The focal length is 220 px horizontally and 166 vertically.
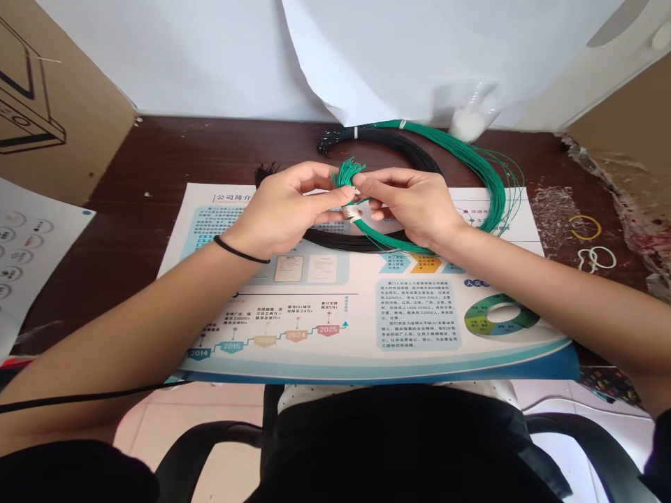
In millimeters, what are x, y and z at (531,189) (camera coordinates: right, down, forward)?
(255, -108, 256)

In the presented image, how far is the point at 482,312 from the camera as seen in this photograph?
209mm

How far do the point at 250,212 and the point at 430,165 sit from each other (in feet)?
0.73

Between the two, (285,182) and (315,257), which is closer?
(285,182)

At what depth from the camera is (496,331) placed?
0.654 ft

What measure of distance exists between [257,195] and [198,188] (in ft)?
0.50

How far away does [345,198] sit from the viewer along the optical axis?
210 millimetres

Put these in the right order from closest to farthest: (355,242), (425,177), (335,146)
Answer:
(425,177), (355,242), (335,146)

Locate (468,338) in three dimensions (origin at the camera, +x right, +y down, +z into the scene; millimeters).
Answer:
(129, 113, 200)

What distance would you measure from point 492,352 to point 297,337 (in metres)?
0.19

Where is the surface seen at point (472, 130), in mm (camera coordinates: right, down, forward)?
(183, -216, 276)

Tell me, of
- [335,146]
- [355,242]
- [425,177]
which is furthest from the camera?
[335,146]

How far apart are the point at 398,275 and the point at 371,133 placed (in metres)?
0.26

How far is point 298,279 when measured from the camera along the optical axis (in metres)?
0.25

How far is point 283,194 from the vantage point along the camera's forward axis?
0.629 ft

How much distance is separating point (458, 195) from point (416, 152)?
0.300ft

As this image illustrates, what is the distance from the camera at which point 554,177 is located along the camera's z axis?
0.845ft

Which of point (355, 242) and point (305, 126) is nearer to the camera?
point (355, 242)

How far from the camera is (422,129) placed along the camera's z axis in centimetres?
29.8

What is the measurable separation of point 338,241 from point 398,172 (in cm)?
11.0

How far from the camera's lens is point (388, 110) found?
30.0 cm

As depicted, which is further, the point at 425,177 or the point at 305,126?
the point at 305,126

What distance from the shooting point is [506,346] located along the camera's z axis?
19.3 centimetres
